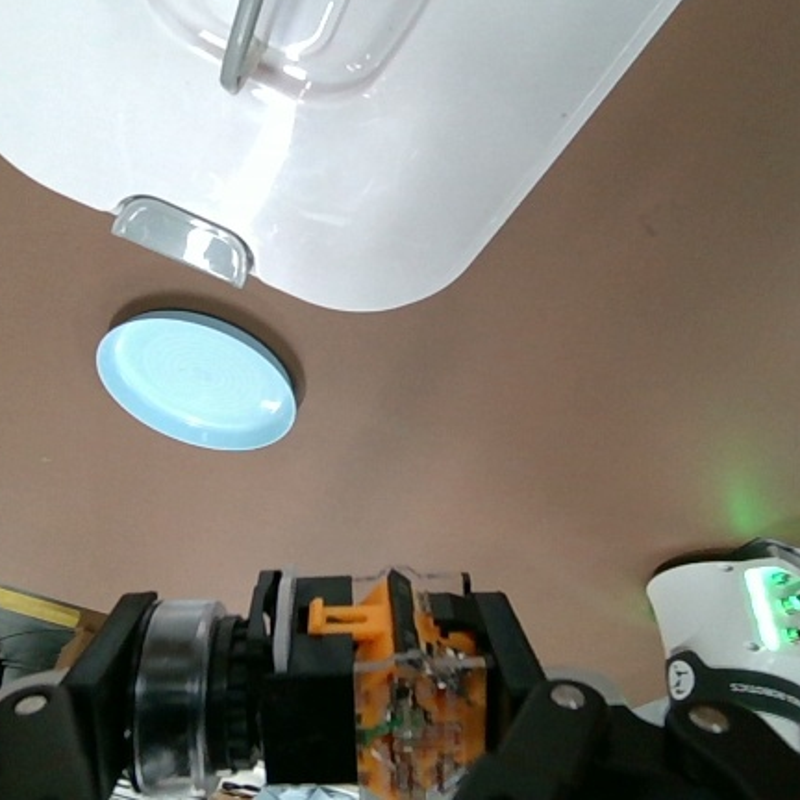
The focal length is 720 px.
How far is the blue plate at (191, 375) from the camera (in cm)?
63.0
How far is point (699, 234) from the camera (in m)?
0.46
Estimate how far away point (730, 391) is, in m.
0.56
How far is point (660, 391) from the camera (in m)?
0.57
